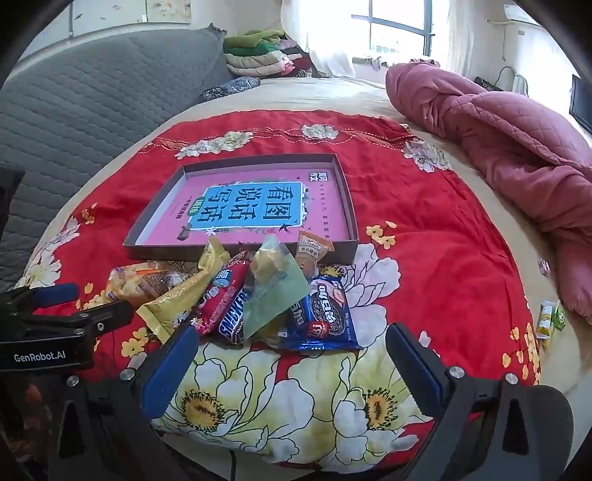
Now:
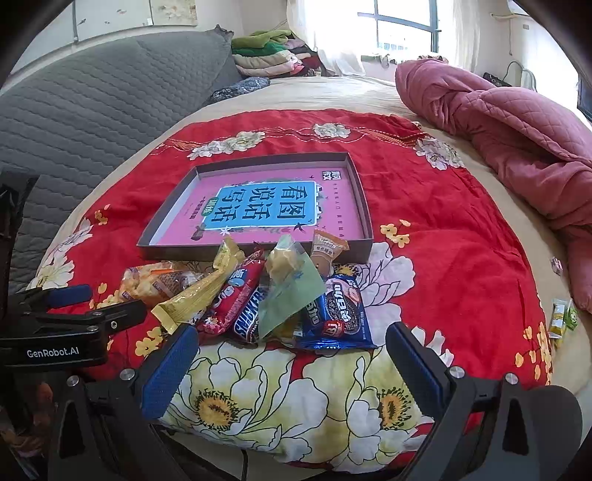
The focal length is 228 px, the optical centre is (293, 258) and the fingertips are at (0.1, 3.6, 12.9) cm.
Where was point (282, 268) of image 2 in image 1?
[267, 269]
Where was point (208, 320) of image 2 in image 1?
[193, 320]
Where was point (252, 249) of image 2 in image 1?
[237, 250]
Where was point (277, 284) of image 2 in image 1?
[262, 285]
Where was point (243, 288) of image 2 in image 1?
[228, 289]
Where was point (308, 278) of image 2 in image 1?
[293, 279]
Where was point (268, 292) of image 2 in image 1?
[253, 293]
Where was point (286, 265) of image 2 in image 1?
[270, 266]
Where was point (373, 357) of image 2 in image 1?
[358, 357]
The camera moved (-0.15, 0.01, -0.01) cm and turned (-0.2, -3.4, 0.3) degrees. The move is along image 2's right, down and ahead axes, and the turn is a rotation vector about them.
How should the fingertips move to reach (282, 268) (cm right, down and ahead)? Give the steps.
Match in image 1: (267, 269)
Lens distortion: small
With the camera's turn undone = (267, 269) rotated by (0.2, 3.4, -0.3) degrees = (281, 268)
Shift in x = 281 - 282 = -1 px, too small to triangulate
Depth: about 19.5 cm
Right of the camera = (x - centre x) * depth / focal length = (282 - 293) * 19.5 / 228 = -0.9 cm
Down from the camera = (y - centre y) * depth / focal length = (268 - 258) * 19.5 / 228 = 0.9 cm
From the fingertips = (right, down, depth) - fingertips = (-0.9, 0.9, 19.5) - (0.1, 3.6, 12.9) = (-1.0, -2.7, 6.6) cm
Is that point where the fingertips would close? no
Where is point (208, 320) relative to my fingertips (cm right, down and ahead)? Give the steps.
Match in image 1: (193, 320)
Lens distortion: small
With the camera's turn undone = (193, 320) rotated by (0.2, 3.4, -0.3) degrees = (209, 318)
Shift in y = 318 - 320 = -2 px, too small to triangulate
Depth: about 18.3 cm
Right of the camera: about -7.4 cm
Down from the camera: about 5.3 cm
From the fingertips = (right, down, depth) - fingertips = (-7.4, 5.3, 18.3) - (0.1, 3.6, 12.9) = (-7.5, 1.7, 5.4) cm
Is that point where the fingertips would close? no
